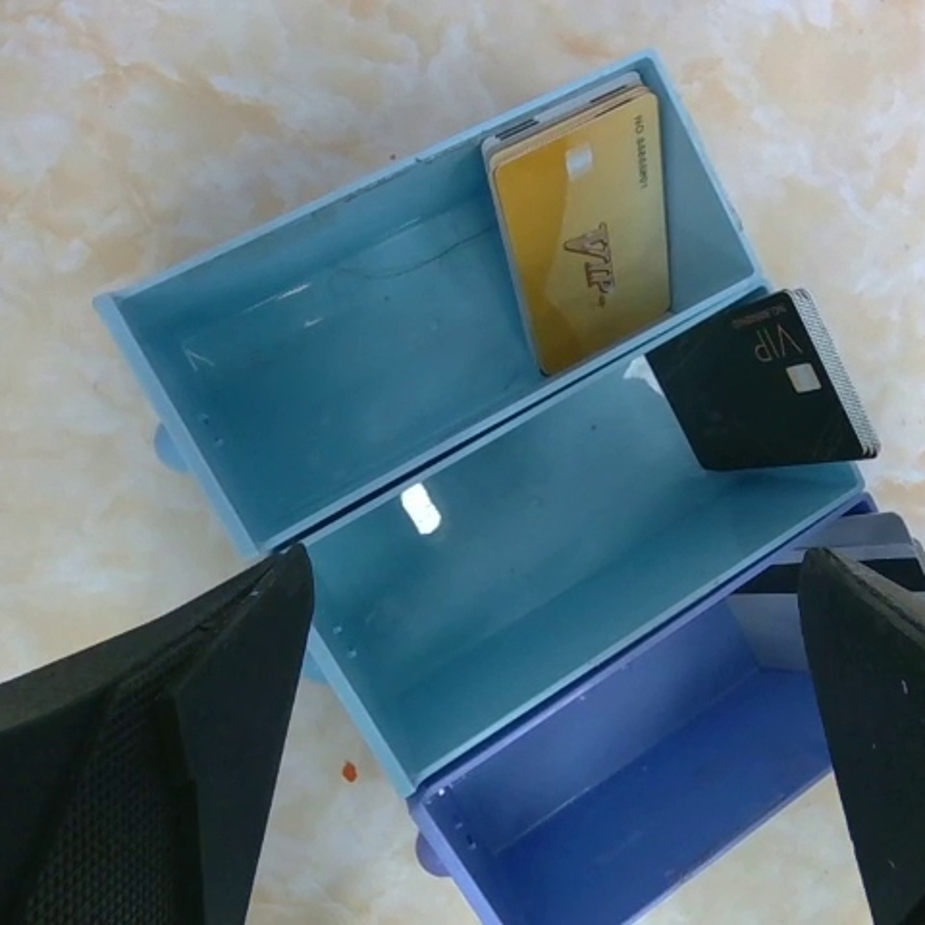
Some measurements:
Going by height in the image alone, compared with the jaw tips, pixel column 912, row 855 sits lower.
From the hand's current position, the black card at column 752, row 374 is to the right.
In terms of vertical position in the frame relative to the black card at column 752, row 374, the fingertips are further down.
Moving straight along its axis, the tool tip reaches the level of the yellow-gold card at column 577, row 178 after 14.1 centimeters.
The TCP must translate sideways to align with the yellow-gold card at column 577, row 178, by 0.7 centimeters right.
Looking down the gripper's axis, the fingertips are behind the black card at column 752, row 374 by 11.0 centimeters.
